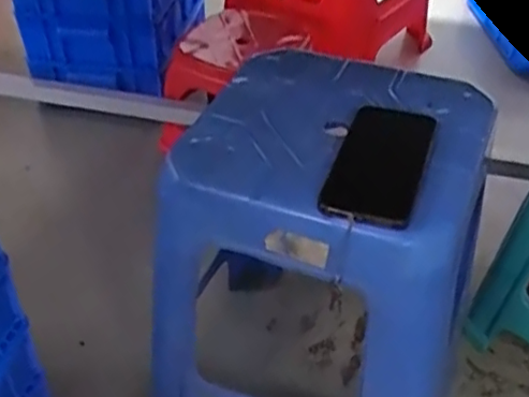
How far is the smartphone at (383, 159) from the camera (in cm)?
58.0
